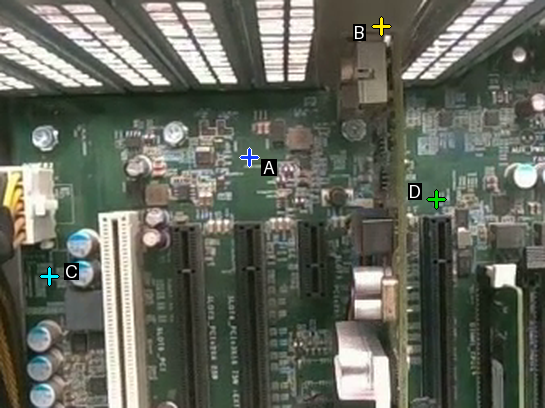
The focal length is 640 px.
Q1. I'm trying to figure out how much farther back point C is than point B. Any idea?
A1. 8 centimeters

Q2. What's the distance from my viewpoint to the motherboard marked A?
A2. 21 centimeters

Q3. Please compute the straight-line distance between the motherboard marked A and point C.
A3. 8 centimeters

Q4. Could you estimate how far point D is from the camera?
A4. 21 centimeters

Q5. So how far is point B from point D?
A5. 9 centimeters

